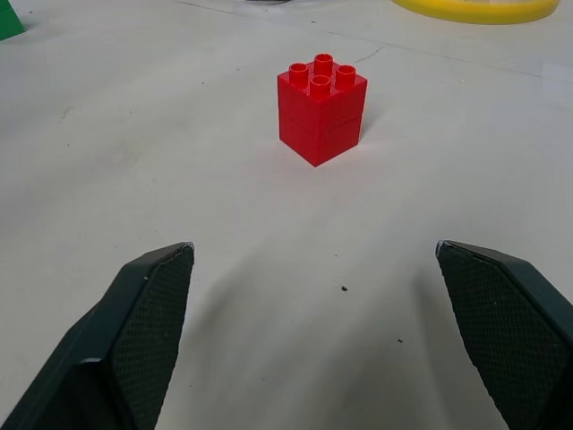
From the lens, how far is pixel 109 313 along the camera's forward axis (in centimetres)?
6.2

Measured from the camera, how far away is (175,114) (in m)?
0.204

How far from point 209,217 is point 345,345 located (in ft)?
0.244

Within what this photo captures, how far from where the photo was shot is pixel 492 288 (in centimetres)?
7.6

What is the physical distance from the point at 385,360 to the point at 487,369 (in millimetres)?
33

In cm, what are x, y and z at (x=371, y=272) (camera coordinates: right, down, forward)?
(3.2, 2.1, 12.6)

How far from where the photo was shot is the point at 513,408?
0.227 feet

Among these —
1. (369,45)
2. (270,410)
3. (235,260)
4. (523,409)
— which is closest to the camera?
(523,409)

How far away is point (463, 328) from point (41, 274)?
14.3cm

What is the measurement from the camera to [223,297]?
0.395ft

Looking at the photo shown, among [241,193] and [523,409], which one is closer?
[523,409]

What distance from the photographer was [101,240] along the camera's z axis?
142 millimetres

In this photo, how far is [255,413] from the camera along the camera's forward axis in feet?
0.318

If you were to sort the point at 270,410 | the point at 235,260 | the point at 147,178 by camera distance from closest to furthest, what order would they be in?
1. the point at 270,410
2. the point at 235,260
3. the point at 147,178

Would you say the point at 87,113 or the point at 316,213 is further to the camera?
the point at 87,113

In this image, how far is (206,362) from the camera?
106mm

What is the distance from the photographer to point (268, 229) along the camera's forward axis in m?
0.141

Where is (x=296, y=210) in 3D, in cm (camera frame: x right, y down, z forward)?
(0.6, -0.2, 14.8)

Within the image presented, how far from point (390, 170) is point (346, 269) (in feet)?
0.200

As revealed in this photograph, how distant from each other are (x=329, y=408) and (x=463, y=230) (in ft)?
0.279

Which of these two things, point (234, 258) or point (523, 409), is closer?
point (523, 409)

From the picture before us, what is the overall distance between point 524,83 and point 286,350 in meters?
0.227

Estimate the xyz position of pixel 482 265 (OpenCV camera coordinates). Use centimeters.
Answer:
(4.6, 1.2, 8.0)
